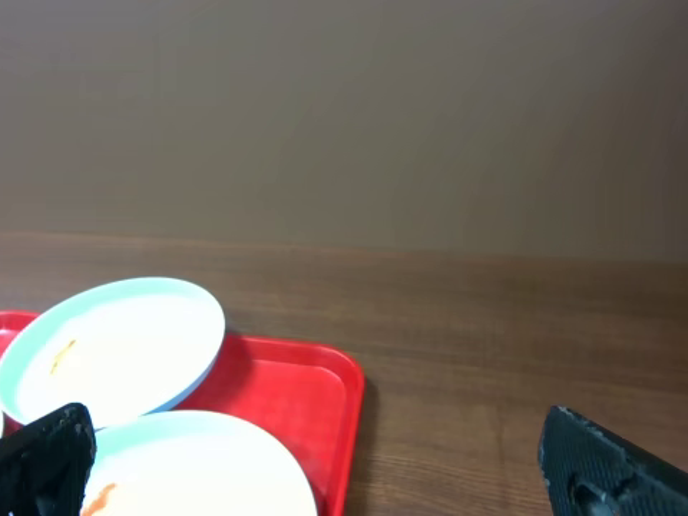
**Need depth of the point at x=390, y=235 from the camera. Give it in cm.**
The camera is 61.4 cm from the point at x=390, y=235.

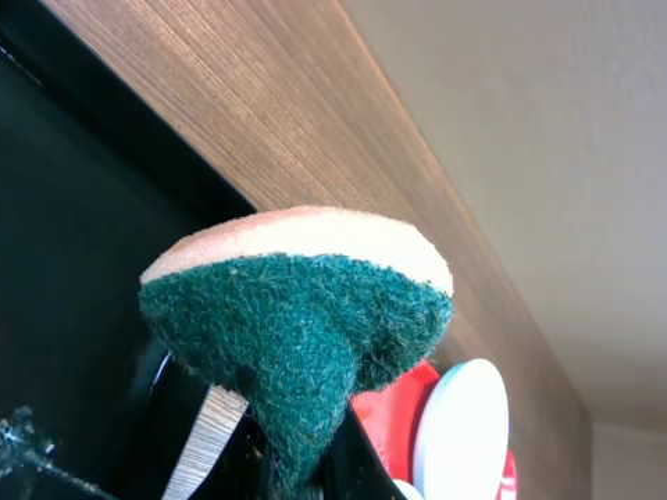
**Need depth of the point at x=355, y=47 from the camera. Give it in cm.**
The camera is 43.1 cm from the point at x=355, y=47.

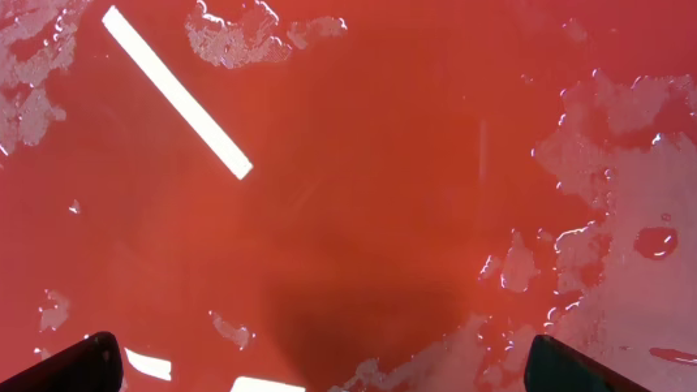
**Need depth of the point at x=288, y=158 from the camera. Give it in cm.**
The camera is 12.6 cm from the point at x=288, y=158.

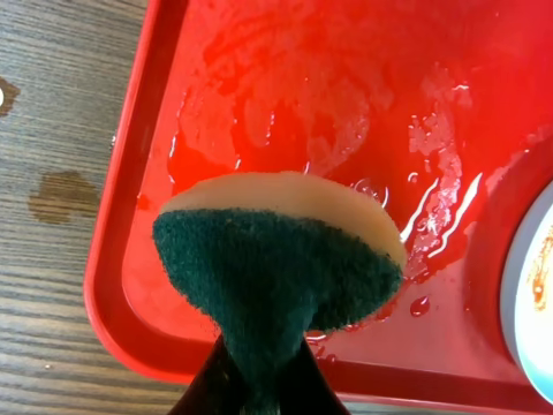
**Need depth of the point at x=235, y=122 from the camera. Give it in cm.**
The camera is 17.7 cm from the point at x=235, y=122.

